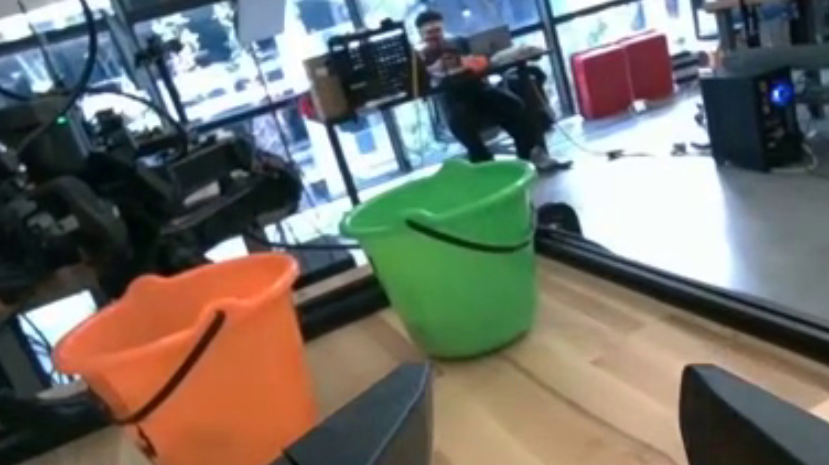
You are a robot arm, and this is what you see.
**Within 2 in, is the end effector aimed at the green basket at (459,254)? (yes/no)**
No.

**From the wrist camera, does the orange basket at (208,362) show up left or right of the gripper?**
Left.

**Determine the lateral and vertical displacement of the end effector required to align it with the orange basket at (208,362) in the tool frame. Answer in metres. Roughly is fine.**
0.20 m left and 0.15 m down.

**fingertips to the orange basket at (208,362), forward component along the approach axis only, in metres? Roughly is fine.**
0.31 m.

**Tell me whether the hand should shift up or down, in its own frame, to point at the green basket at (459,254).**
Down.

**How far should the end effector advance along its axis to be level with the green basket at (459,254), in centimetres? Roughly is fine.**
42 cm.

